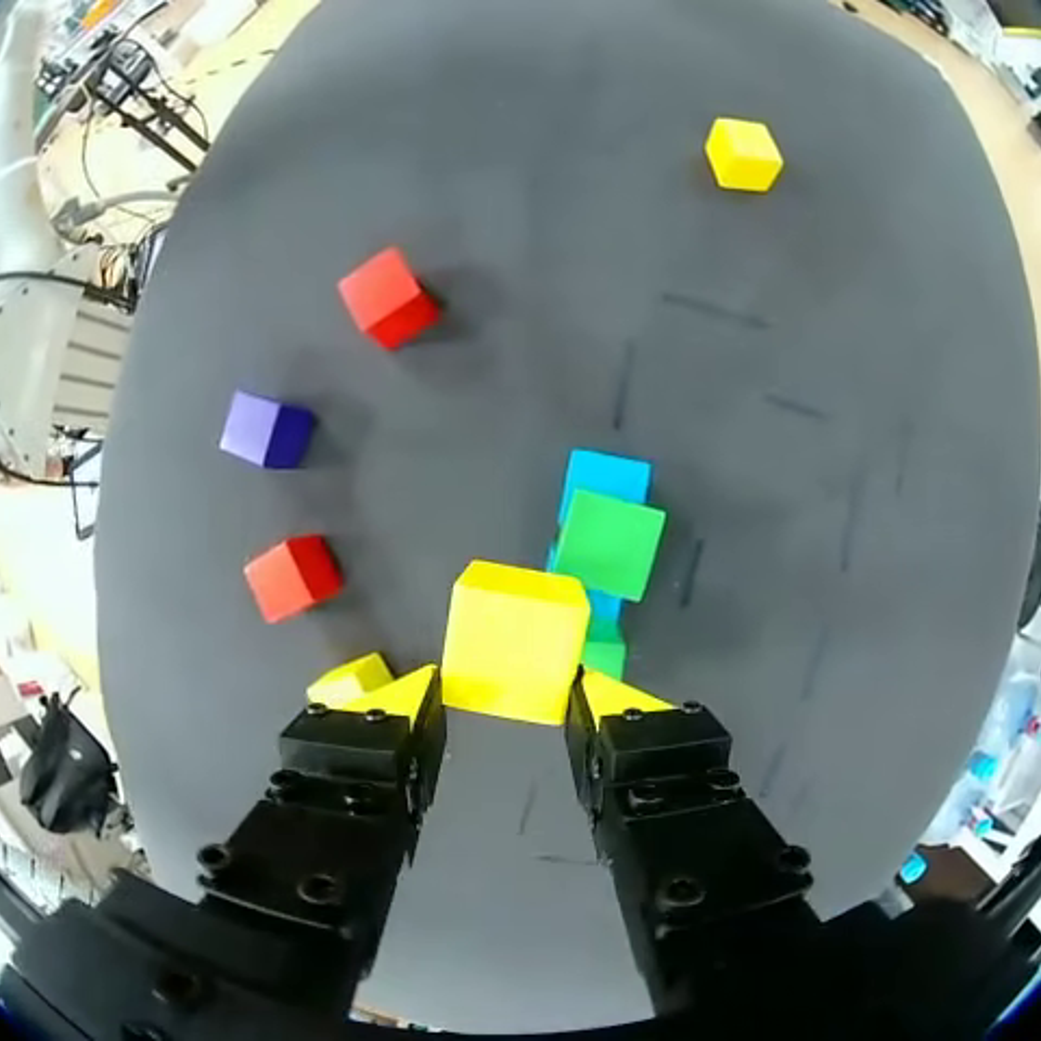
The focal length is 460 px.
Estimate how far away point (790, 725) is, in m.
0.191
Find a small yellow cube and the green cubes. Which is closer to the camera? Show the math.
Small yellow cube: at (512, 634), depth ≈ 9.5 cm
Green cubes: at (610, 545), depth ≈ 13.9 cm
Compare the depths: 9.5 < 13.9
Answer: small yellow cube
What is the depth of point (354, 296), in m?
0.172
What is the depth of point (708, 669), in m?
0.194
